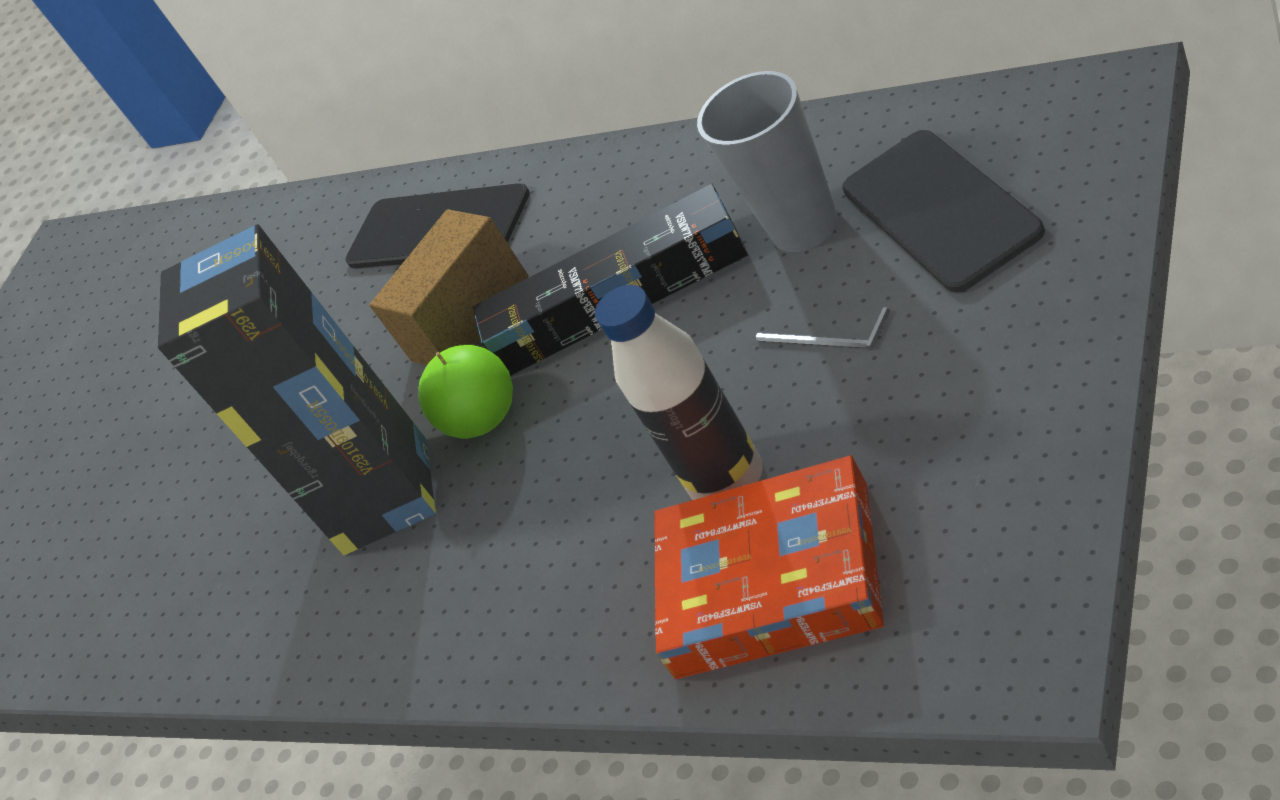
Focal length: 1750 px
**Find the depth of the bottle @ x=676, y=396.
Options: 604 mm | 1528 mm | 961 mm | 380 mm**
961 mm

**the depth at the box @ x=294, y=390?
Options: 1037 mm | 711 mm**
1037 mm

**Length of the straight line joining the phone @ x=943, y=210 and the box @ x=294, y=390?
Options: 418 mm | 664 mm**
418 mm

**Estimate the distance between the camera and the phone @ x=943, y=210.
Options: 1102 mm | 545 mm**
1102 mm

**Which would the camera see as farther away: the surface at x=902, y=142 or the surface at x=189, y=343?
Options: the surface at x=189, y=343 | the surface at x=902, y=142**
the surface at x=902, y=142

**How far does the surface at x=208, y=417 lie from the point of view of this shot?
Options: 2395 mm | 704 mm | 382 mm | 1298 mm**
1298 mm

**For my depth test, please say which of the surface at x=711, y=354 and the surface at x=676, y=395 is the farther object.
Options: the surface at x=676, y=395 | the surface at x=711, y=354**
the surface at x=711, y=354

